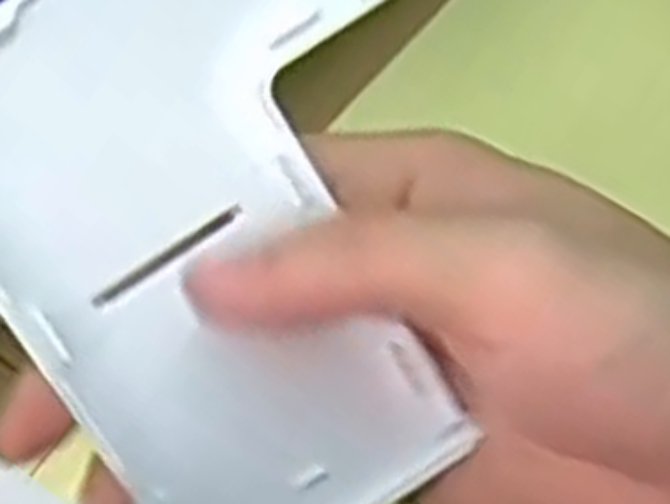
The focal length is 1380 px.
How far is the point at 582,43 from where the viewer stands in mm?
549

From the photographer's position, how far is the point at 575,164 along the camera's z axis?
57.4cm

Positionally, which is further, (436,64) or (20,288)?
(436,64)

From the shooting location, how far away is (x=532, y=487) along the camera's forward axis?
11.11 inches

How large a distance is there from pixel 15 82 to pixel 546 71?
337mm

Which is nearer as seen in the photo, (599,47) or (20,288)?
(20,288)

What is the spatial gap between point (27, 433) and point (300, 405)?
5.6 cm

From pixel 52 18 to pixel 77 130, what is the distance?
0.070 feet

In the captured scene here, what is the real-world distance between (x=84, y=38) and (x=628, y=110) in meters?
0.337

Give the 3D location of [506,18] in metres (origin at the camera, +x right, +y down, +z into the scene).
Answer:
(0.067, -0.091, 0.555)

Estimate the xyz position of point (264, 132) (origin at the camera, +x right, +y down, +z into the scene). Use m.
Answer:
(-0.014, -0.023, 0.268)

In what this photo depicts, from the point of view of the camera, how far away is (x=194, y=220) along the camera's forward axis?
0.271 meters

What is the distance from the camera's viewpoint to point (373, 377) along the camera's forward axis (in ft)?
0.928

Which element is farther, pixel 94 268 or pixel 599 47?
pixel 599 47

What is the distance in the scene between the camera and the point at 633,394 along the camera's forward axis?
0.249 metres

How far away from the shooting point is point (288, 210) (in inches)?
10.71

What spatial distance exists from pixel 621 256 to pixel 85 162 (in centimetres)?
10.1

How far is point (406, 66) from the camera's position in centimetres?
57.4

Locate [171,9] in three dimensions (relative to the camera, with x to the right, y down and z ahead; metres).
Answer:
(-0.031, -0.046, 0.261)

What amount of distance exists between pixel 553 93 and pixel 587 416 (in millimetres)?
327

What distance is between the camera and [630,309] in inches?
9.59
